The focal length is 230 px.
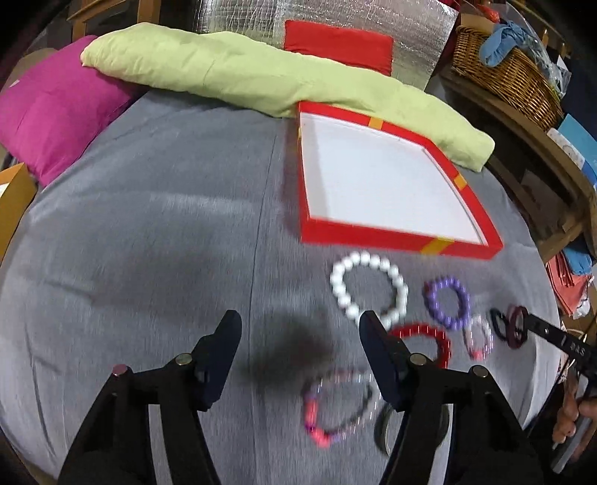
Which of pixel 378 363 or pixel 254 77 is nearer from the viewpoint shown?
pixel 378 363

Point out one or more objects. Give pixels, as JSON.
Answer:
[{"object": "white bead bracelet", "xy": [368, 287]}]

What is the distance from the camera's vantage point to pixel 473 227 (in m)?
0.260

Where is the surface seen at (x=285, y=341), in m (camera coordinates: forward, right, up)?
(0.144, -0.009, -0.056)

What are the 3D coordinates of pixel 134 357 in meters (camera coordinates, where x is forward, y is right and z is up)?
(0.113, -0.110, -0.068)

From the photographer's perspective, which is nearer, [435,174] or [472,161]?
[435,174]

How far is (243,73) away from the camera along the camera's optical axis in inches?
9.93

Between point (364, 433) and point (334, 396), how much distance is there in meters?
0.037

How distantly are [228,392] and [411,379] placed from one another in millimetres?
106

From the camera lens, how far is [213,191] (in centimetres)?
20.8

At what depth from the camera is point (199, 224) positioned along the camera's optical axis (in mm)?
183

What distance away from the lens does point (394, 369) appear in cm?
7.0

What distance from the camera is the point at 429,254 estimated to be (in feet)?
0.701

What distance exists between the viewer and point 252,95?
0.942ft

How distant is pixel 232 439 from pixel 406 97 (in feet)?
1.949

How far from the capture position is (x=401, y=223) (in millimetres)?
226

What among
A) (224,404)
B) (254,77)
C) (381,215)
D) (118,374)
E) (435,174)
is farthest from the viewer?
(435,174)

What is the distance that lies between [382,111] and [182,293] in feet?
1.399
